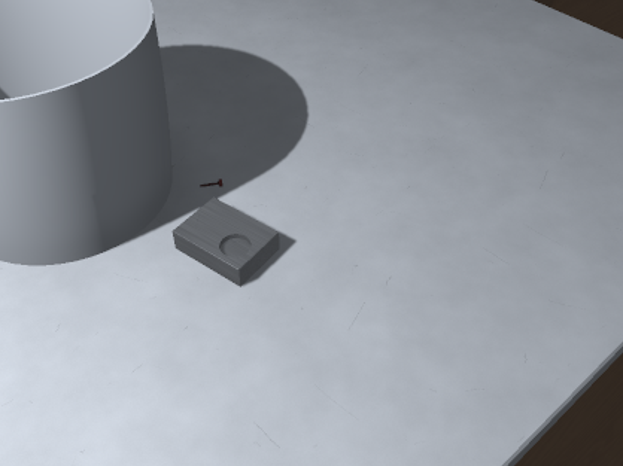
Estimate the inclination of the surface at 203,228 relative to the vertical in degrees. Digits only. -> 90
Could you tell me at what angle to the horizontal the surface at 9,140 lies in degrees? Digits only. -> 89
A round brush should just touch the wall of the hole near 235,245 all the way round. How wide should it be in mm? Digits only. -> 24
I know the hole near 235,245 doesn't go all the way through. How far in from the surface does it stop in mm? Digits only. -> 5
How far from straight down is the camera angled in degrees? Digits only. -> 44
